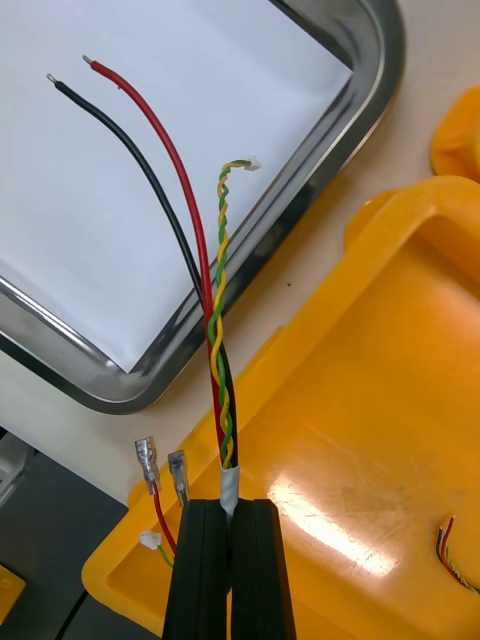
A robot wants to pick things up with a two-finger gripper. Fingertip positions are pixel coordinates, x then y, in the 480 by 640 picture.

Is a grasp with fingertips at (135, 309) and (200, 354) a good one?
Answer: No

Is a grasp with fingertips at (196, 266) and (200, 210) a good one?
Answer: Yes

